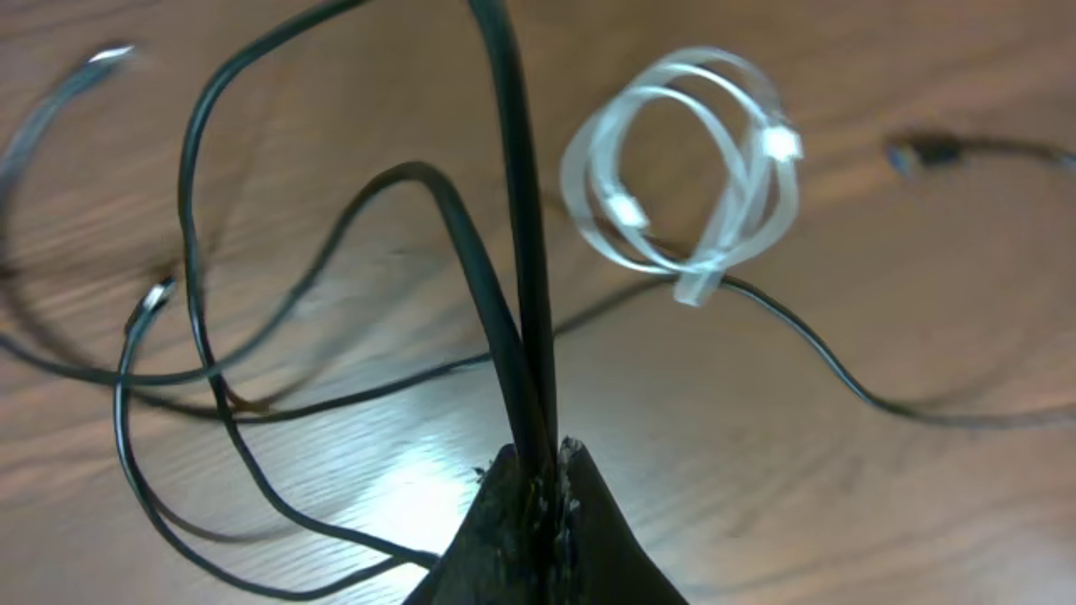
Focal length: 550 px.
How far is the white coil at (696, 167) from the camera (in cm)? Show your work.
Real size ≈ 12.1 cm
Endpoints: (600, 252), (776, 98)
Apparent size = √((776 - 600)² + (252 - 98)²) = 234 px
Distance = focal length × real size / apparent size = 550 × 12.1 / 234 = 28.4 cm
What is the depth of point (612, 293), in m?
0.293
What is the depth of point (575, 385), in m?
0.299
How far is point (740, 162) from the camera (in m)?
0.286
